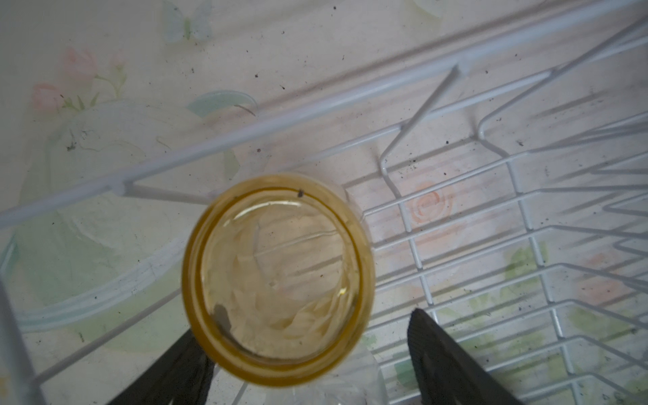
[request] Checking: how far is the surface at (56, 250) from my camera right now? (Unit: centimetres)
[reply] 18.7 centimetres
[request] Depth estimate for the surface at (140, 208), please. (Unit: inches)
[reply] 7.3 inches
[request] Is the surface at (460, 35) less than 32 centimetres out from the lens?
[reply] yes
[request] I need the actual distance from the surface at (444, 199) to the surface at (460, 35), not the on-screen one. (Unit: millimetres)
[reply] 122 millimetres
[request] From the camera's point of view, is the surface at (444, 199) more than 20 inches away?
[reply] no
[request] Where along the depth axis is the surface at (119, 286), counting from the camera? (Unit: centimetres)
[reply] 18.8 centimetres
